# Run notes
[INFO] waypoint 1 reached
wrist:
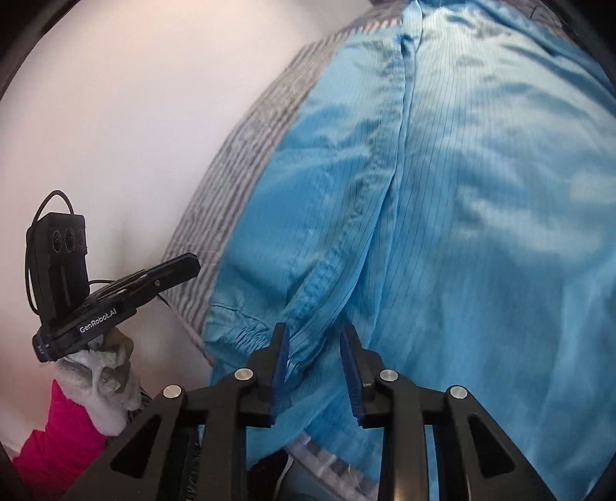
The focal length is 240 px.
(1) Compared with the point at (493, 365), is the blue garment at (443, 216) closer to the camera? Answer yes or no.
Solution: No
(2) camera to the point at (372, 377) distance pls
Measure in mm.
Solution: 78 millimeters, roughly.
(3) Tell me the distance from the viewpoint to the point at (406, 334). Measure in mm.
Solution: 118 millimeters.
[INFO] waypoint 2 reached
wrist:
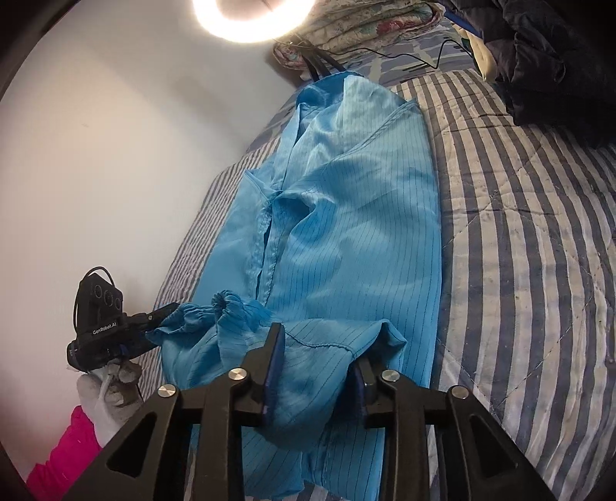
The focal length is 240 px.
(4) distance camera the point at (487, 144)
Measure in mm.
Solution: 156 millimeters, roughly.
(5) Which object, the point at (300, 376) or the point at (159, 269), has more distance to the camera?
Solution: Probably the point at (159, 269).
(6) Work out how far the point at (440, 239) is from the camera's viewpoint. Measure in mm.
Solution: Around 151 millimeters.
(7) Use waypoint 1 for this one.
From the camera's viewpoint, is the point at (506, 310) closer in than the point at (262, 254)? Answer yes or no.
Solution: Yes
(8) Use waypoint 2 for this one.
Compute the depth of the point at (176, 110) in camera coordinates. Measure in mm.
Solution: About 534 millimeters from the camera.
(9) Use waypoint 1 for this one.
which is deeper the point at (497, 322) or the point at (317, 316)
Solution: Probably the point at (317, 316).
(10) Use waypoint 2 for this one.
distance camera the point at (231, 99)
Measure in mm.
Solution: 675 millimeters from the camera.
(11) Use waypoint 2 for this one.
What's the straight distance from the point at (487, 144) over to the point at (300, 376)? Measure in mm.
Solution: Just about 243 millimeters.
